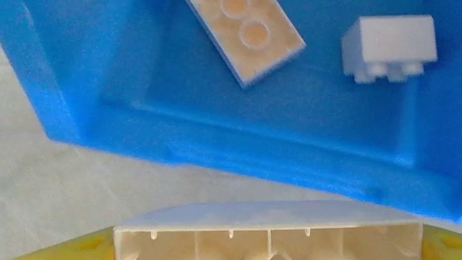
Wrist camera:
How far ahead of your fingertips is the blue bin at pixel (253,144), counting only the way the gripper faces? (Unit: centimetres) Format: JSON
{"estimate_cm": 4.3}
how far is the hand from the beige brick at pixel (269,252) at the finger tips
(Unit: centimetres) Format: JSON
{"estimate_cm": 1.2}
